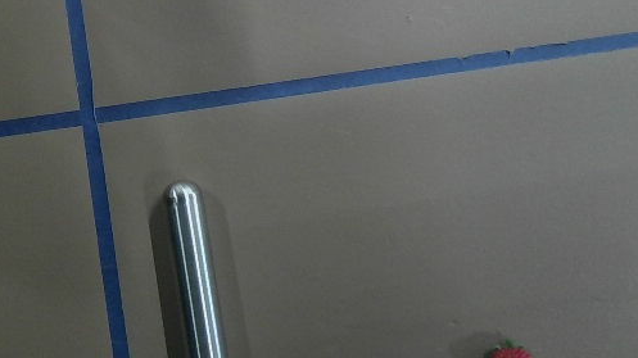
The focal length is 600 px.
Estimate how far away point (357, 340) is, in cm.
36.7
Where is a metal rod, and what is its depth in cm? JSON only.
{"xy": [190, 235], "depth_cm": 35.0}
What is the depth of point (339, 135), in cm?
37.1
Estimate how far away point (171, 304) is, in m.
0.365
